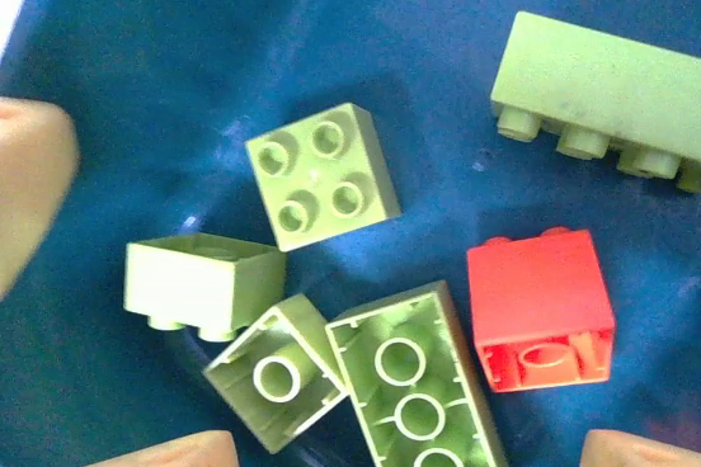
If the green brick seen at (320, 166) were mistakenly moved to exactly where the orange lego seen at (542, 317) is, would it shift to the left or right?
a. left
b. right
b. right

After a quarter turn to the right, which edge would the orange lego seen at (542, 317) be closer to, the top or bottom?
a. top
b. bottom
b. bottom

